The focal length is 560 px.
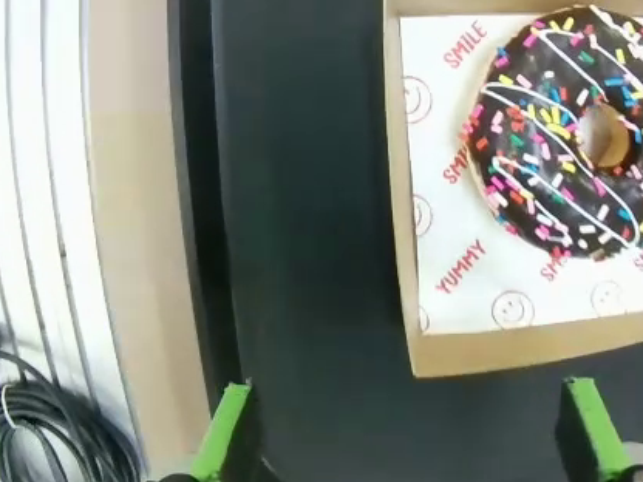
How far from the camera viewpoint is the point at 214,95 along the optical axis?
0.676 feet

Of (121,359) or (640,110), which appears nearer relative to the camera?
(640,110)

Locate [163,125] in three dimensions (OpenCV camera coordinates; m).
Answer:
(-0.063, -0.045, 0.215)

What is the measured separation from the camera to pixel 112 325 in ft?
0.78

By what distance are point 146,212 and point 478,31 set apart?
14.7cm

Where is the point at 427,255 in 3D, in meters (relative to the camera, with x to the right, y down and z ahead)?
(0.039, 0.006, 0.205)

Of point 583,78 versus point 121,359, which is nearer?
point 583,78

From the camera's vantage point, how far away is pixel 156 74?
0.21 meters

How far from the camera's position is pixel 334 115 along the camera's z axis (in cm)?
20.4

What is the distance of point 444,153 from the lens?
0.648 feet

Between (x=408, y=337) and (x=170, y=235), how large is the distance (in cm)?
10.3

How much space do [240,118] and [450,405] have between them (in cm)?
14.4

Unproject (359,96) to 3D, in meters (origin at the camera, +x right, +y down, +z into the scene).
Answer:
(0.013, -0.053, 0.202)

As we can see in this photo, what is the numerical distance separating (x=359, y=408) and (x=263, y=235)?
0.08m

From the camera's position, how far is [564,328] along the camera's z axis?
0.21 meters

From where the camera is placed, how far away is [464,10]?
0.18 m

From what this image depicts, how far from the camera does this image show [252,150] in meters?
0.21

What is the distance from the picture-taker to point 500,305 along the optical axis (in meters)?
0.21

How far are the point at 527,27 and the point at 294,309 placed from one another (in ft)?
0.45

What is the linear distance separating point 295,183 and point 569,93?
10.5cm
